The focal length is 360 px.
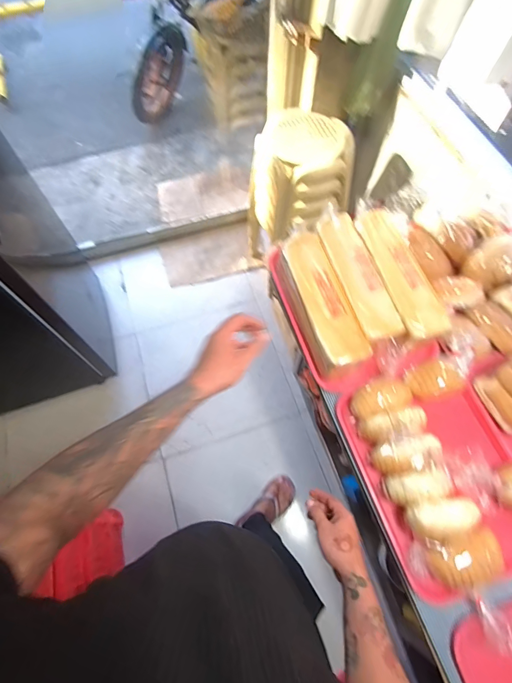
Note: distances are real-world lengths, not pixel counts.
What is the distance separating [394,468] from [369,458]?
5.9cm

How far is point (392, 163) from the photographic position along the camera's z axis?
134.4cm

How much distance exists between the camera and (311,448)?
1.484 m

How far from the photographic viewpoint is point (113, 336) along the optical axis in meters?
1.653

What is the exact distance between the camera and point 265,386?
161.5 centimetres

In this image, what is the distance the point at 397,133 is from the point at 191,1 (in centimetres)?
151.9

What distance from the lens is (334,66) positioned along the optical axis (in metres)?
1.217

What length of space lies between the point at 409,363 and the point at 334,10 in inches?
41.19

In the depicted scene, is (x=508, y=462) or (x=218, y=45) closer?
(x=508, y=462)

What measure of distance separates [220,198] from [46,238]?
3.179ft

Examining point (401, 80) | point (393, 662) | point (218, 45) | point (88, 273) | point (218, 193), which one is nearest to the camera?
point (393, 662)

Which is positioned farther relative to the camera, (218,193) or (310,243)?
(218,193)

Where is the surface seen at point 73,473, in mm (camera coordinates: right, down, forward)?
(-208, 150, 414)

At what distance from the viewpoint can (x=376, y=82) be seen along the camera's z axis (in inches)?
46.74

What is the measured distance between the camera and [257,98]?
1826mm

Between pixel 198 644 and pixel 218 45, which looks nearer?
pixel 198 644

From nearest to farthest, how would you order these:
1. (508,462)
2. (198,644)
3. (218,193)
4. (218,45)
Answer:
(198,644)
(508,462)
(218,45)
(218,193)

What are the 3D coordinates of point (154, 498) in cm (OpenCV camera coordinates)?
(-39.3, 60.7, 140.5)

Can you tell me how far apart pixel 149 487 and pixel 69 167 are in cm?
208.4

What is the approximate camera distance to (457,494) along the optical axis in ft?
2.203

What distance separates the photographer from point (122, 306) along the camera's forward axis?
174.3cm

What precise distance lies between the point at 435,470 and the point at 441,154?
3.372 ft

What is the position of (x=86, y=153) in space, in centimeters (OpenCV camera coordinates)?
(-109.3, -121.1, 233.5)
